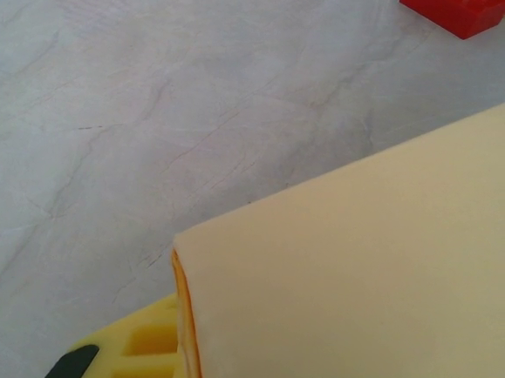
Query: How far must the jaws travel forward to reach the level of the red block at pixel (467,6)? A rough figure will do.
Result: 19cm
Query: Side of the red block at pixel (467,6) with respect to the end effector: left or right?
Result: Right
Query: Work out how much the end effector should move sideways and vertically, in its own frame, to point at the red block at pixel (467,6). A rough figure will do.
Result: Right by 16cm and up by 8cm
